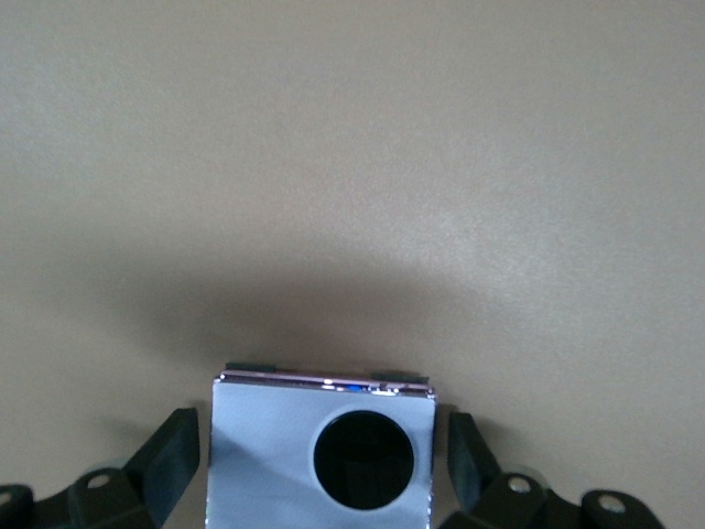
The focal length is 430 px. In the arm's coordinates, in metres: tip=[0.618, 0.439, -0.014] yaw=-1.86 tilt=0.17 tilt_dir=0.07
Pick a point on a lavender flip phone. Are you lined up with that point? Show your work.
Lavender flip phone: at (322, 451)
Spot straight below the gripper: (327, 421)
Error right in the picture ≈ 0.001 m
Error up in the picture ≈ -0.001 m
Picture right, in the arm's axes = (cos(yaw), sin(yaw)) = (cos(-1.86), sin(-1.86)) = (-0.285, -0.958)
Picture up, in the arm's axes = (-sin(yaw), cos(yaw)) = (0.958, -0.285)
Move = error right × picture right + error up × picture up = 0.001 × (-0.285, -0.958) + (-0.001) × (0.958, -0.285) = (-0.001, -0.001) m
New position = tip + move = (0.618, 0.439) + (-0.001, -0.001) = (0.617, 0.438) m
Length of the move = √((-0.001)² + (-0.001)²) = 0.001 m
Lined up (within 0.02 m)? 0.001 < 0.02, so yes
